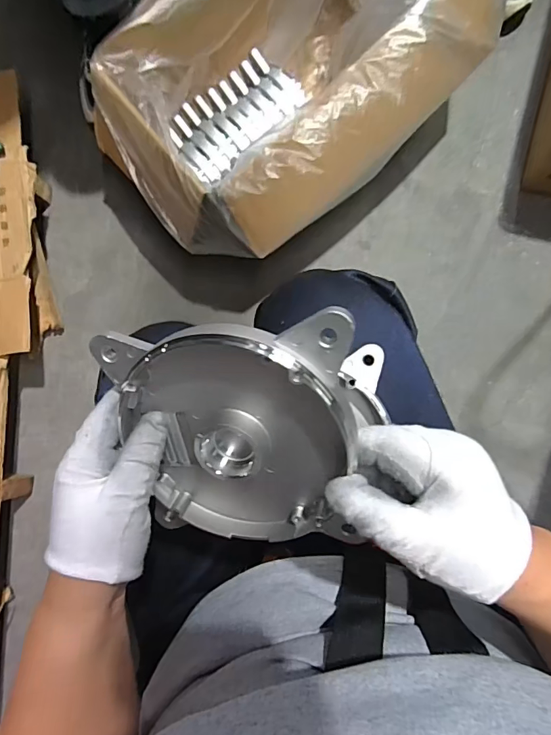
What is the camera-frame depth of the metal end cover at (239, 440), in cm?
26.6
